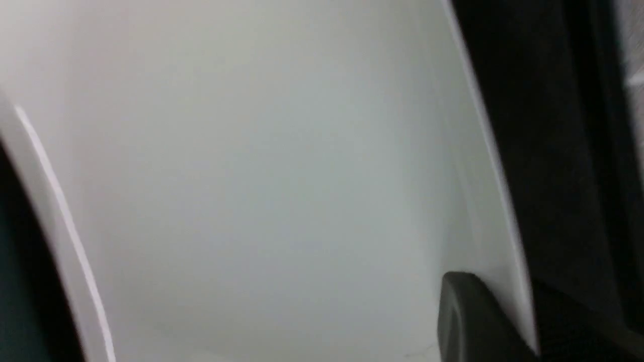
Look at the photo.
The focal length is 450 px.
- The spot at (452, 143) and the spot at (117, 256): which of them is farther from the lens? Reply in plain English.
- My answer is the spot at (117, 256).
- The spot at (161, 60) and the spot at (494, 114): which of them is farther from the lens? Reply in plain English.
- My answer is the spot at (161, 60).
- The spot at (173, 285) and the spot at (420, 39): which of them is farther from the lens? Reply in plain English.
- My answer is the spot at (173, 285).
- Depth to the spot at (305, 38), please. Reply in plain English.
- The depth is 16.8cm.
- How far apart, point to point, are the spot at (452, 143) and the spot at (420, 39)? Reply in plain English.
- roughly 3.7cm
